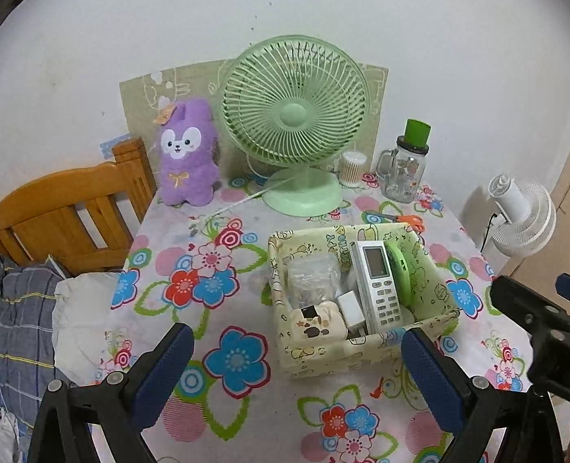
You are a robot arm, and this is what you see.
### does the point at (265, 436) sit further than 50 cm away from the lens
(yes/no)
No.

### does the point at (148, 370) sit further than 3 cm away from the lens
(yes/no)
Yes.

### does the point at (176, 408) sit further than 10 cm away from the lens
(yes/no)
Yes.

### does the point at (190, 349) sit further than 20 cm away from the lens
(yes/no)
No.

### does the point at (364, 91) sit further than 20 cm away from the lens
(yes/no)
Yes.

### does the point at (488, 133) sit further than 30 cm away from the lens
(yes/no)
Yes.

